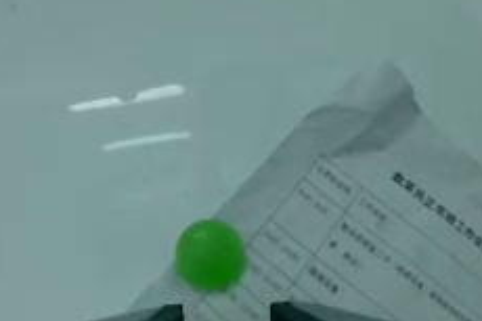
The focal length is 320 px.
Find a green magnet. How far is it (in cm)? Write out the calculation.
Location: (210, 254)
Endpoints: (209, 219), (209, 292)
Size in the image = 292 - 219 = 73 px
Actual size ≈ 3.2 cm
Depth = focal length × actual size / size in the image = 320 × 3.2 / 73 = 14.0 cm
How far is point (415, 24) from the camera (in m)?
0.219
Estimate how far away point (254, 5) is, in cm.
20.5
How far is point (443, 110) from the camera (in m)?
0.186
